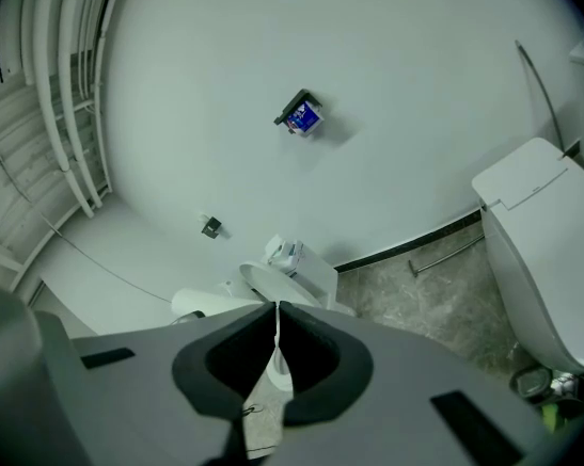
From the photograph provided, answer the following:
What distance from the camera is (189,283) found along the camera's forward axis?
1.848 metres

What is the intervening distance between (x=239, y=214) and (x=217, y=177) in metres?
0.317

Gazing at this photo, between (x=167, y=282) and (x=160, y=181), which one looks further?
(x=167, y=282)

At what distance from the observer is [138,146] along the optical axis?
2.728ft

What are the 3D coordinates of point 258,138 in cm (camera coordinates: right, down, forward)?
(-15.5, -45.8, 69.0)

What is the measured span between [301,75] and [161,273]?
7.648ft

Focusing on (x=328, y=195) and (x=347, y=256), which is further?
(x=347, y=256)

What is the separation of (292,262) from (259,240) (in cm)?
66.6

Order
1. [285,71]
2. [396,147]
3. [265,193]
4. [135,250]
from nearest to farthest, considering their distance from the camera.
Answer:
[285,71] → [396,147] → [265,193] → [135,250]

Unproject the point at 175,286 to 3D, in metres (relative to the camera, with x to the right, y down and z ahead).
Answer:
(-1.450, 0.700, 1.709)

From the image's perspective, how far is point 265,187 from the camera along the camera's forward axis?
90.0 cm

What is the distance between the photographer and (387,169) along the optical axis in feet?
2.172

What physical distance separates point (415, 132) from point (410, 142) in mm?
46

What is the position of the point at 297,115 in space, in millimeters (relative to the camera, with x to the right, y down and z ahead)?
(25, -420, 496)

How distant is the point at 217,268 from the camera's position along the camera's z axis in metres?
2.037

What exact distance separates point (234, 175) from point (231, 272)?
1.484 meters

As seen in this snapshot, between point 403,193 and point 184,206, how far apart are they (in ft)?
5.226

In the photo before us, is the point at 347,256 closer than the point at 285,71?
No

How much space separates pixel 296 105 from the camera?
0.486 meters

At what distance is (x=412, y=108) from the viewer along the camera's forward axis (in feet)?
1.450

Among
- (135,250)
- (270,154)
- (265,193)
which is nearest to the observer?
(270,154)

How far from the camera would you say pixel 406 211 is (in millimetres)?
794

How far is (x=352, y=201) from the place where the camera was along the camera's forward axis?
2.740ft
